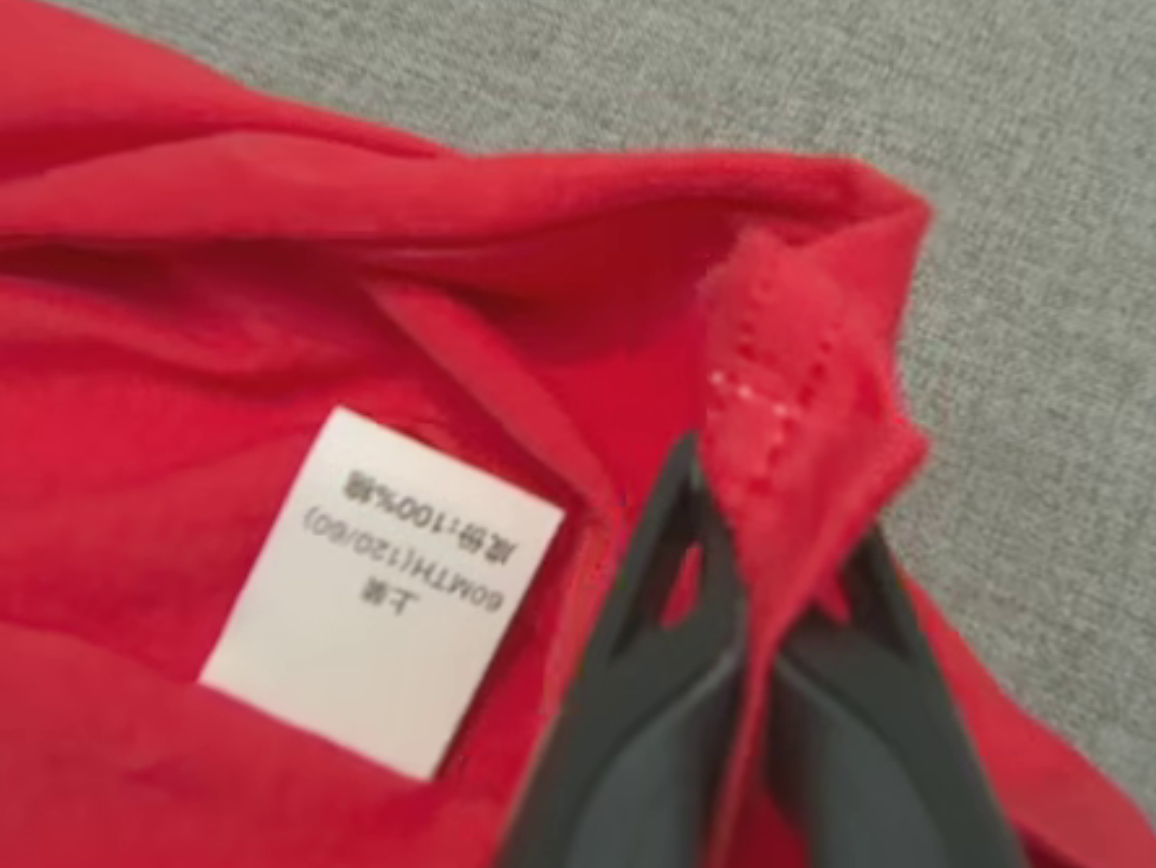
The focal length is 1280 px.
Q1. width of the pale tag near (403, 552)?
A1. 2.5 centimeters

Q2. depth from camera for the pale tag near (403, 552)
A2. 12.5 centimeters

